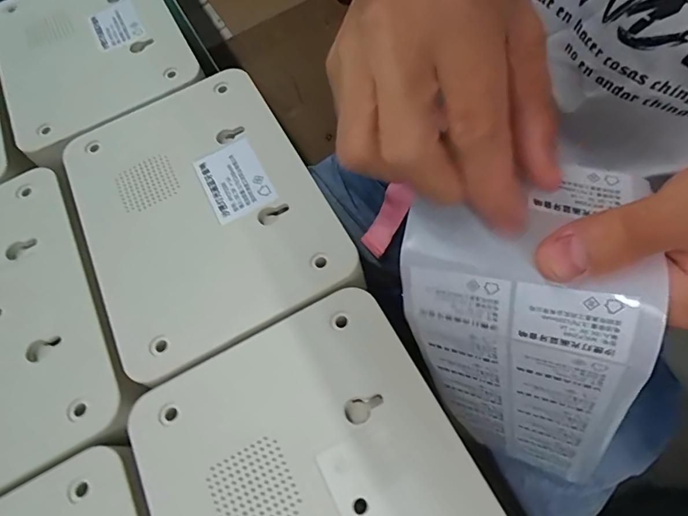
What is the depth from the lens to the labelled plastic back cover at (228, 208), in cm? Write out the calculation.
Opposite edges: (110, 327), (334, 213)
Physical size across the view ≈ 11.5 cm
Apparent size = √((334 − 110)² + (327 − 213)²) = 251 px
Focal length ≈ 440 px
Distance from the camera = focal length × physical size ÷ apparent size = 440 × 11.5 ÷ 251 = 20.2 cm
